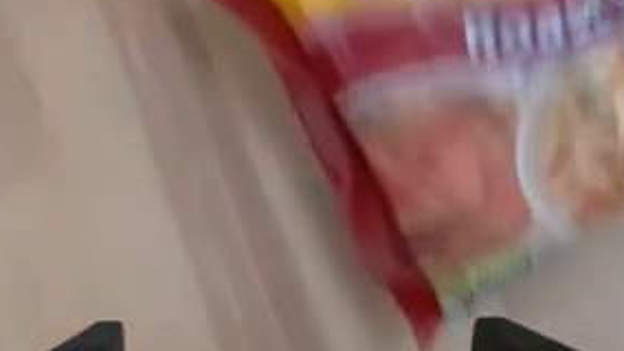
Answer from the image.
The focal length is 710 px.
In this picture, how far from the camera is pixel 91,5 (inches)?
7.5

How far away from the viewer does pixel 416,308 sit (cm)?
15.8

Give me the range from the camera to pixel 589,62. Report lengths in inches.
6.7

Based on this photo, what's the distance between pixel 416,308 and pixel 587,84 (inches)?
2.5

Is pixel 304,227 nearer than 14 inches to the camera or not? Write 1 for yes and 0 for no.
1

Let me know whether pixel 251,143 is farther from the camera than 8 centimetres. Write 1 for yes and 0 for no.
1

